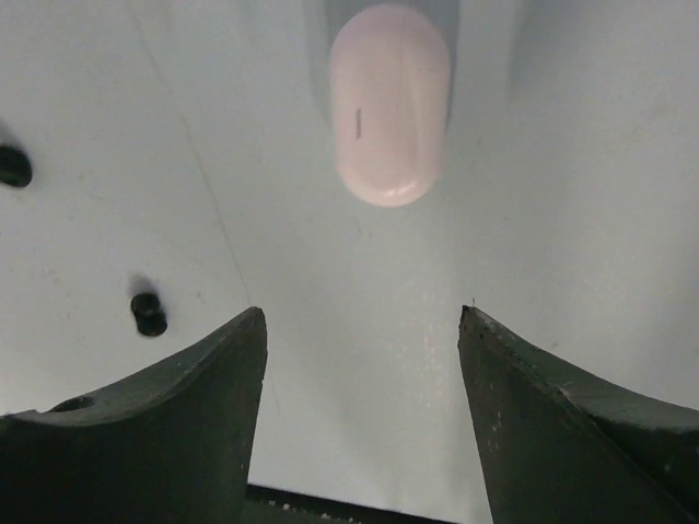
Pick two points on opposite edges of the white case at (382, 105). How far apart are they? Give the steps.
Actual size: about 4.0 cm
Edges: (330, 105), (447, 105)
Size in the image = 447 - 330 = 117 px
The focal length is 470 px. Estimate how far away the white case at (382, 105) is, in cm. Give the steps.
Depth = focal length * actual size / size in the image = 470 * 4.0 / 117 = 16.1 cm
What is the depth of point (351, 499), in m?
0.339
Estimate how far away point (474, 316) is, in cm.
13.5
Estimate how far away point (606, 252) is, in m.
0.184
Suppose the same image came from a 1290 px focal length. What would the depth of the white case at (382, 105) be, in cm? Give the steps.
Depth = focal length * actual size / size in the image = 1290 * 4.0 / 117 = 44.1 cm
